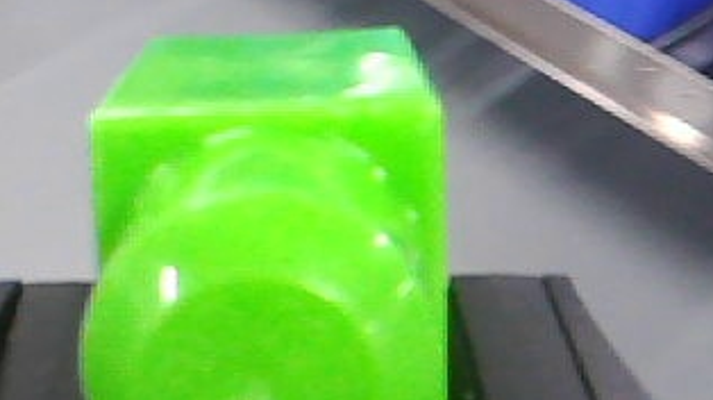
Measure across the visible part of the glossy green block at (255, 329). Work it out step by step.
Physical size ≈ 3.0 cm
Edges: (85, 329), (446, 329)
Size in pixels = 446 - 85 = 361 px
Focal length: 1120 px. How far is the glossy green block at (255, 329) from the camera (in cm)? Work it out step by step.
Depth = focal length · physical size / size in pixels = 1120 · 3.0 / 361 = 9.3 cm
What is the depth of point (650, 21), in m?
1.360
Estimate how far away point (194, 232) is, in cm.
9.2
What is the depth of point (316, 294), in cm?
8.9
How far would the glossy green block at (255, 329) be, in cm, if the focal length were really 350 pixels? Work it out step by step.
Depth = focal length · physical size / size in pixels = 350 · 3.0 / 361 = 2.9 cm
